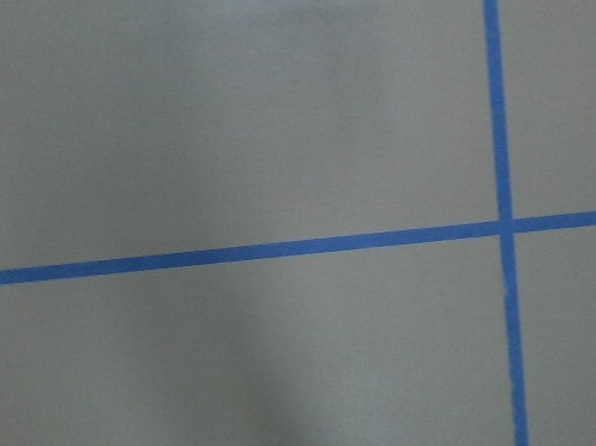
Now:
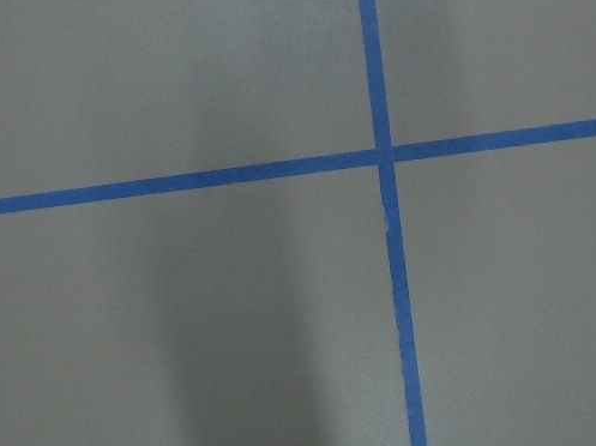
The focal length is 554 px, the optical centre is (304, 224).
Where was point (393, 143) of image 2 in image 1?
[516, 215]
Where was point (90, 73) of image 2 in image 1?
[232, 140]
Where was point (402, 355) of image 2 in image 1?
[514, 403]
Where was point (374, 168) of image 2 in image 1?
[496, 238]
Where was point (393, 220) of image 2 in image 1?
[510, 283]
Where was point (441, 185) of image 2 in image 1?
[553, 254]
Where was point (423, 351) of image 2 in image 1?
[532, 400]
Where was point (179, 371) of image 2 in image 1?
[311, 419]
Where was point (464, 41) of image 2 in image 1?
[577, 127]
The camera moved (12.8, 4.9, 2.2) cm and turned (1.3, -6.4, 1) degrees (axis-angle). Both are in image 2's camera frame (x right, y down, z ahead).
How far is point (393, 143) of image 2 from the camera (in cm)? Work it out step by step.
Match in image 1: (516, 215)
Lens distortion: small
With the camera's turn undone = (516, 215) rotated by (-1.3, 6.4, -1) degrees = (590, 223)
Shift in x = 590 − 393 = 197 px
Pixels from centre = 590 − 304 = 286 px
Depth = (focal length × move right − pixels from centre × move ahead) ÷ shift = (554 × 12.8 − 286 × 2.2) ÷ 197 = (7091.2 − 629.2) ÷ 197 = 6462 ÷ 197 = 32.8 cm
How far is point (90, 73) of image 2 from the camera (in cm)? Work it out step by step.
Match in image 1: (232, 140)
Lens distortion: small
With the camera's turn undone = (232, 140) rotated by (-1.3, 6.4, -1) degrees = (293, 154)
Shift in x = 293 − 90 = 203 px
Pixels from centre = 293 − 304 = -11 px
Depth = (focal length × move right − pixels from centre × move ahead) ÷ shift = (554 × 12.8 − (-11) × 2.2) ÷ 203 = (7091.2 − (-24.2)) ÷ 203 = 7115.4 ÷ 203 = 35.1 cm
